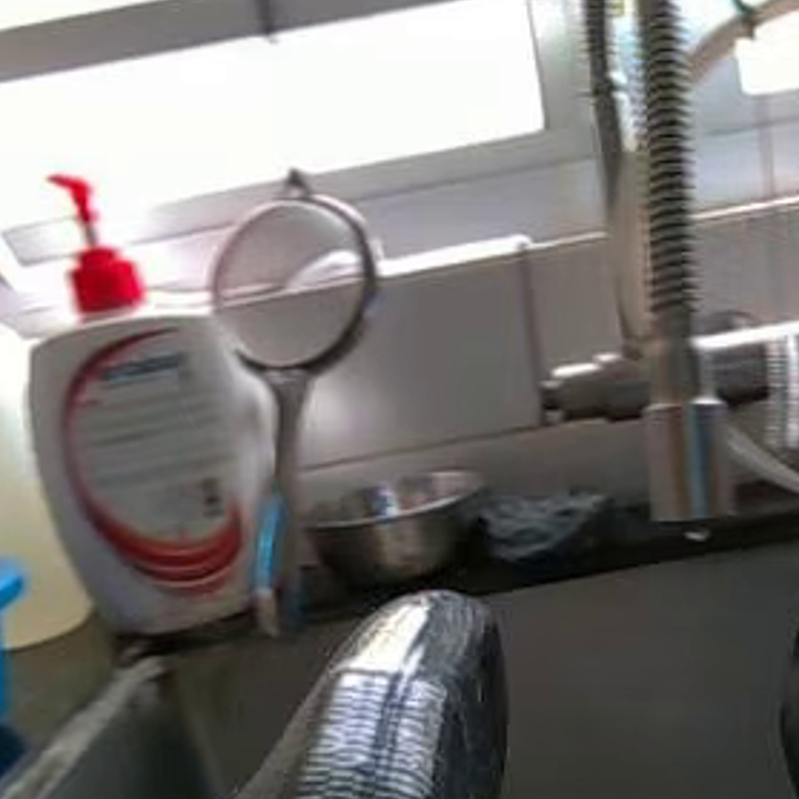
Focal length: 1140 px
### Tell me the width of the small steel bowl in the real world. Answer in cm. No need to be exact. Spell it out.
Seven centimetres.

